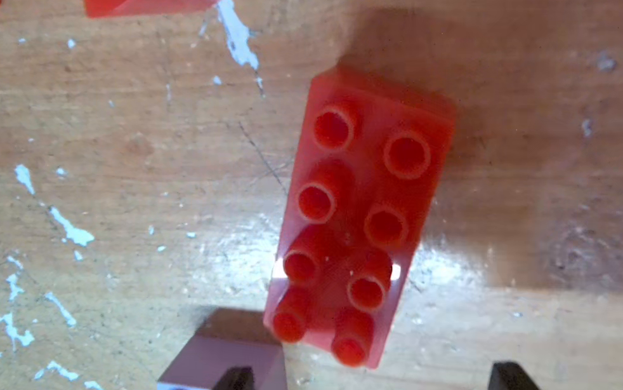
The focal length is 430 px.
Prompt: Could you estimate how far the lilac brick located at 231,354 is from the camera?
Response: 14.4cm

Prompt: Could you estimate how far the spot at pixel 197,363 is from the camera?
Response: 14.3cm

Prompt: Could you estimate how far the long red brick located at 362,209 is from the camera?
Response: 9.5cm

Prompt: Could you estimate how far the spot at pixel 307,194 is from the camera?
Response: 9.6cm

